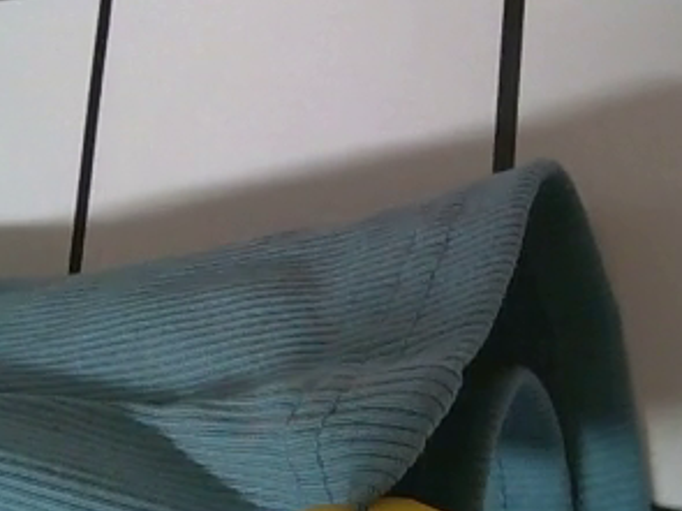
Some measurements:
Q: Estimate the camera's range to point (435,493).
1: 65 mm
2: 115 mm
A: 2
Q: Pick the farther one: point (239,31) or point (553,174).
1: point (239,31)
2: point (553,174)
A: 1
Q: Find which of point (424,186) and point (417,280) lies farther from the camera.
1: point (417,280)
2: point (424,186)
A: 2
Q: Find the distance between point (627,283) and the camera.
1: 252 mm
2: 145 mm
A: 2
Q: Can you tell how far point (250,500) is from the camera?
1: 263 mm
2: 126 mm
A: 2
